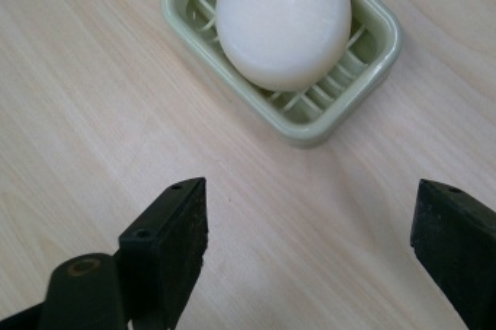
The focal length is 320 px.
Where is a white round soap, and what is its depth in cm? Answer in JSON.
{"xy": [284, 37], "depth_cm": 14.4}
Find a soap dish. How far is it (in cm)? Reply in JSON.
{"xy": [306, 112], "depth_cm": 18.4}
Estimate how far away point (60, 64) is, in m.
0.21
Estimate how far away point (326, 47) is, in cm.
14.5
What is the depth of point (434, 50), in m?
0.19
